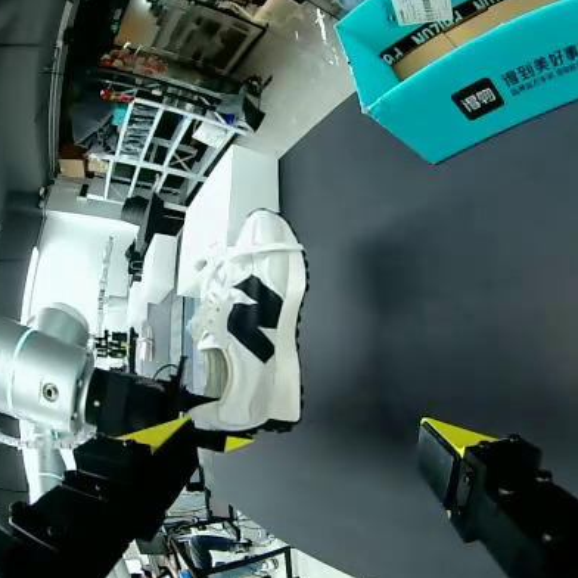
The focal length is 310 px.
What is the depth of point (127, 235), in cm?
434.7
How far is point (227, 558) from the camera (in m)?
2.19
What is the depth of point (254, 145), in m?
2.91
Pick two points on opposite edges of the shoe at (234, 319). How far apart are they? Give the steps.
Real span ≈ 12.1 cm
Endpoints: (194, 318), (297, 322)
Span in pixels = √((297 - 194)² + (322 - 318)²) = 103 px
